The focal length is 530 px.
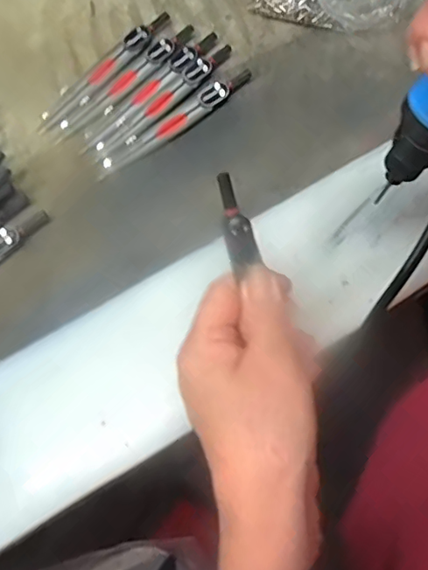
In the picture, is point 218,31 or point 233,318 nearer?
point 233,318

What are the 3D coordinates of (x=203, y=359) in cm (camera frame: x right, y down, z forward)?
(-0.3, 3.1, 23.6)

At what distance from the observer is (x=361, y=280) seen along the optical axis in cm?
32.1

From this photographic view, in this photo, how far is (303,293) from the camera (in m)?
0.324

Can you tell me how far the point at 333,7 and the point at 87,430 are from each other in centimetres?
33.1

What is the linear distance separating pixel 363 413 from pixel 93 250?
253 mm

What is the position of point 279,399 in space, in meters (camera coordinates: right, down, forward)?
(0.028, 0.046, 0.221)

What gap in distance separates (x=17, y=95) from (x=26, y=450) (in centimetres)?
25.6

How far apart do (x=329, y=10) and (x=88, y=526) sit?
0.463 meters

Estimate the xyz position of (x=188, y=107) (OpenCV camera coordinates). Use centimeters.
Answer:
(-1.7, -12.8, 37.2)

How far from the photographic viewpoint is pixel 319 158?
35.5cm

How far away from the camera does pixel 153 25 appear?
0.398 m

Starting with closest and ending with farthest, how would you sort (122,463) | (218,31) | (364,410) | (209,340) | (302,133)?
(209,340)
(122,463)
(302,133)
(218,31)
(364,410)

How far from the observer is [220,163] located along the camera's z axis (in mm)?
364

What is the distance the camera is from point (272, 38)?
39.0 centimetres

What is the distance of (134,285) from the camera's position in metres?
0.354

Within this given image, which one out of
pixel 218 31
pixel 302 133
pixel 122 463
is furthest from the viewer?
pixel 218 31

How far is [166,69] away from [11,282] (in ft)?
0.605

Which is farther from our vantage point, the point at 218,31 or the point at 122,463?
the point at 218,31

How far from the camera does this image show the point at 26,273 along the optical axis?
1.210 ft

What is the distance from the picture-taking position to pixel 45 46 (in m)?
0.419

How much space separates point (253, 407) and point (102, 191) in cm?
21.4

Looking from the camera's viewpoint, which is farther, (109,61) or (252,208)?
(109,61)
